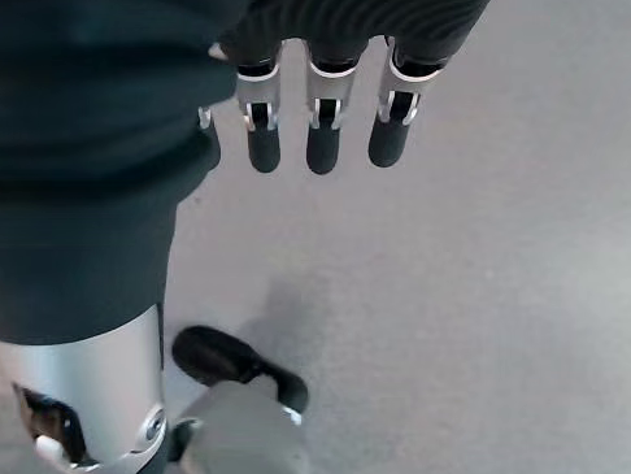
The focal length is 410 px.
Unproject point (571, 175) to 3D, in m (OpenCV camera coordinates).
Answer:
(0.372, -0.088, 0.638)

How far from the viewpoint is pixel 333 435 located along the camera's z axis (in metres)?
0.52

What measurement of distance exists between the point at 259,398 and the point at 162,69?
0.31 m

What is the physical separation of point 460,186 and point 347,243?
18.7 centimetres

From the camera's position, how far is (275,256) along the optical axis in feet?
1.90

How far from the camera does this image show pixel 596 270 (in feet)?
1.98

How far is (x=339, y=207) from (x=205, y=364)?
0.935ft

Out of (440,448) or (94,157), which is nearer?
(94,157)

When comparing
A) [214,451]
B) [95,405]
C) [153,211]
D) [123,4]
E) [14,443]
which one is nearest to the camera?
[123,4]

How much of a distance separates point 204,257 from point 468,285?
370mm

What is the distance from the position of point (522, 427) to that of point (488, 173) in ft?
1.14

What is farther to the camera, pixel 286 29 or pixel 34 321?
pixel 286 29

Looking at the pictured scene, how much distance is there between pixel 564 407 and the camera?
55.2cm

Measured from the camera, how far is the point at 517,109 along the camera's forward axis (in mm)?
660

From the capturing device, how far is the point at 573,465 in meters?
0.53

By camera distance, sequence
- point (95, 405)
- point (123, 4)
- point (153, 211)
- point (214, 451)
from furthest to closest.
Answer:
1. point (214, 451)
2. point (95, 405)
3. point (153, 211)
4. point (123, 4)

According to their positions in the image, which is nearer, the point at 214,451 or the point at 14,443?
the point at 214,451

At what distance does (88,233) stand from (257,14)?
0.06m

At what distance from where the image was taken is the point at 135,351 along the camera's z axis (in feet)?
0.31

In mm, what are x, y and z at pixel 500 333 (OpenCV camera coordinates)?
(247, 130, 571)

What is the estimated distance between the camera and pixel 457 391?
0.55 meters

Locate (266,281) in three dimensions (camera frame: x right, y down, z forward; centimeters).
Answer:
(-6.9, 6.2, 57.0)

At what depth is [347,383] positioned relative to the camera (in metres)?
0.54
